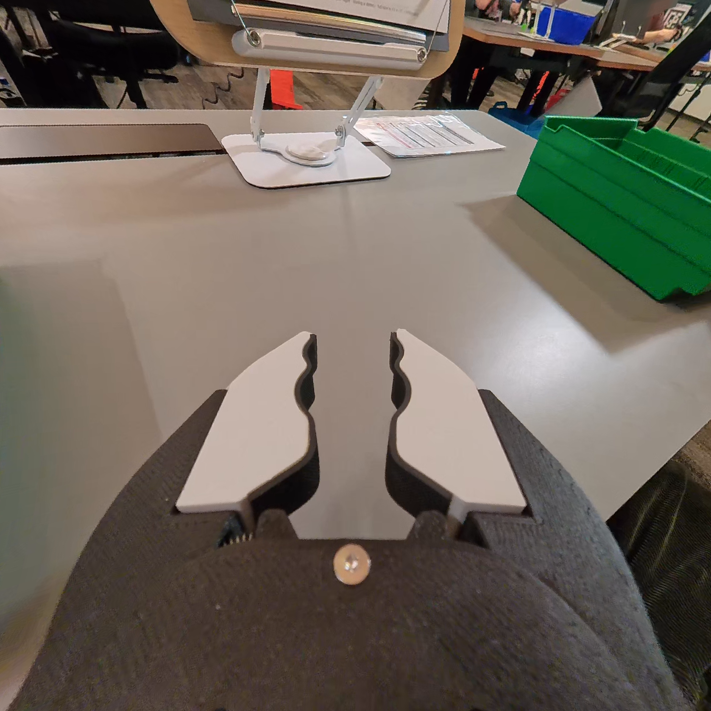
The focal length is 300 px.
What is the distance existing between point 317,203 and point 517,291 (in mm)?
269

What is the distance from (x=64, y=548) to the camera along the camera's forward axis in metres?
0.154

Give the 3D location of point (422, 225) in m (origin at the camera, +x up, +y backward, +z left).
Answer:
(0.169, -0.399, -0.088)

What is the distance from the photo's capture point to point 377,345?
26.5 centimetres

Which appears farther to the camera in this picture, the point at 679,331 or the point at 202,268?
the point at 679,331

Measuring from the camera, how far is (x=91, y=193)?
0.338 meters

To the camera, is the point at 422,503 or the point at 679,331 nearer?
the point at 422,503

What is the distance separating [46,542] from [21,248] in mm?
266

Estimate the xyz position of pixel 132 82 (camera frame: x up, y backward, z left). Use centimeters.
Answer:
(134.0, -151.2, 109.5)

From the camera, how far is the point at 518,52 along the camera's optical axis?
6.440 feet

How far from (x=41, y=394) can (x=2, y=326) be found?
0.076 m

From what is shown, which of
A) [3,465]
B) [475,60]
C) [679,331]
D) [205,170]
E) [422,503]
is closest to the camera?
[422,503]

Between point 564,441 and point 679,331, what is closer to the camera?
point 564,441

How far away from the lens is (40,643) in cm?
13.4

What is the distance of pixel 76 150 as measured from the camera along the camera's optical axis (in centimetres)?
39.0

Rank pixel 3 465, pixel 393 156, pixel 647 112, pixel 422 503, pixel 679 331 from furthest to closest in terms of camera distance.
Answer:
1. pixel 647 112
2. pixel 393 156
3. pixel 679 331
4. pixel 3 465
5. pixel 422 503

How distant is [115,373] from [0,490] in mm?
82

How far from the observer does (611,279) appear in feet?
1.259

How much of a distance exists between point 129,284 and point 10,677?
0.807ft

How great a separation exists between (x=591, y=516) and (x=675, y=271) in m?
0.448

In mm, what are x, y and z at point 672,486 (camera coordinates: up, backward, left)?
(-127, -292, -306)

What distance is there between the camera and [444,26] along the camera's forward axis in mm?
356

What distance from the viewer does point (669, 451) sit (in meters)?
0.240
